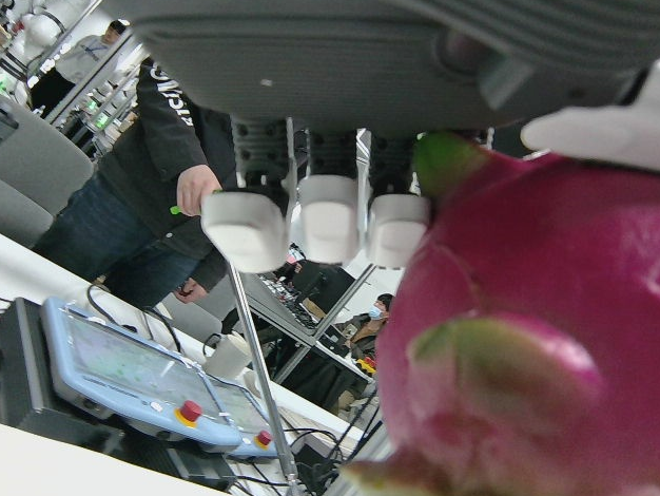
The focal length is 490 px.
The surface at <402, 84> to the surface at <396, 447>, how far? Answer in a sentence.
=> In the real scene, the surface at <402, 84> and the surface at <396, 447> are separated by 7.1 cm, point to point.
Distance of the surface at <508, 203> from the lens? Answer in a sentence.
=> The surface at <508, 203> appears at a camera distance of 9.6 cm.
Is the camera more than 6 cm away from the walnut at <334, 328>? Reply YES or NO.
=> The camera can't see the walnut from here.
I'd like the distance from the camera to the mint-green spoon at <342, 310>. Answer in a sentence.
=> I don't see the mint-green spoon anywhere in the frame.
